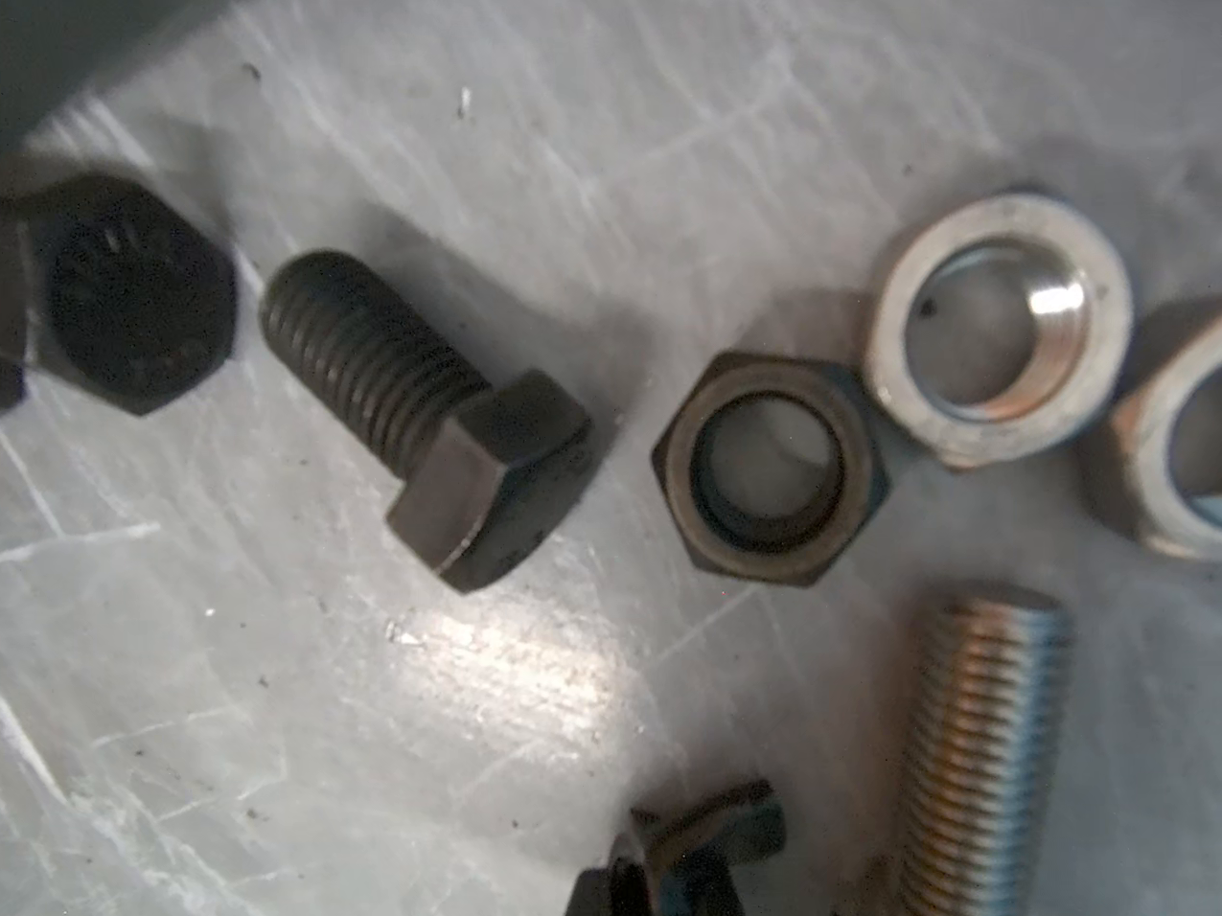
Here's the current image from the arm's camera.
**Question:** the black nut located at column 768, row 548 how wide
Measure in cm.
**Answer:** The black nut located at column 768, row 548: about 2.6 centimeters.

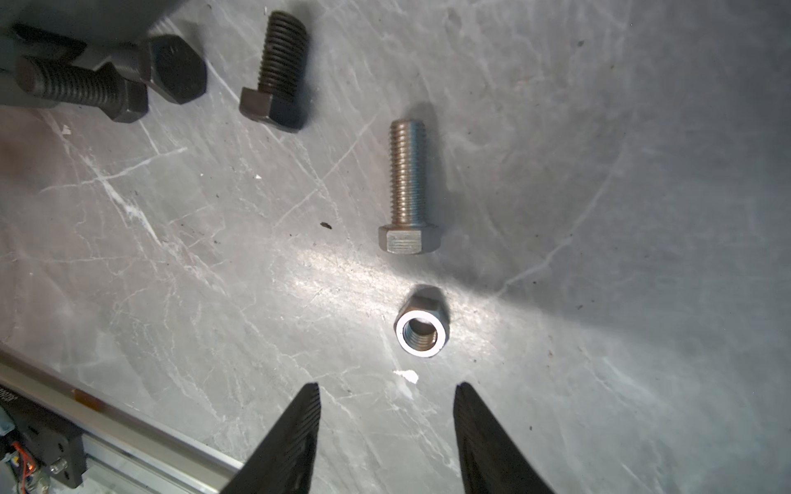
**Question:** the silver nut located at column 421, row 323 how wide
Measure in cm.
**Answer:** The silver nut located at column 421, row 323: about 2.5 centimeters.

